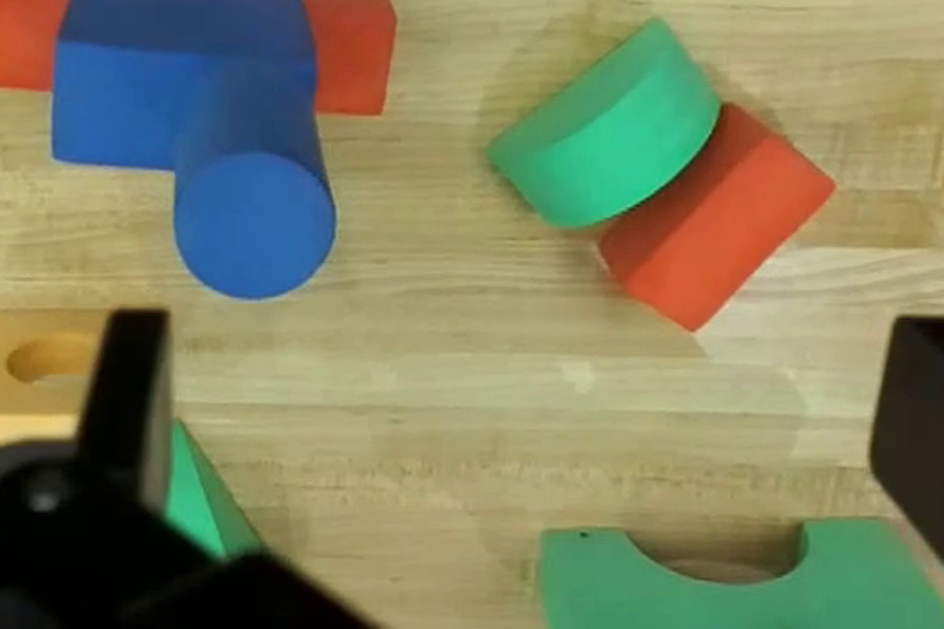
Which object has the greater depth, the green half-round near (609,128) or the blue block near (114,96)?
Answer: green half-round
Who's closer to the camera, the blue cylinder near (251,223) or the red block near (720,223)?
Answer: blue cylinder
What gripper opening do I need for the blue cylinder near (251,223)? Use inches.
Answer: 1.3
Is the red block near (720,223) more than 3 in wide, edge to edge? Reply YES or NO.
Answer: NO
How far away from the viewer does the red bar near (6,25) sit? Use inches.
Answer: 16.7
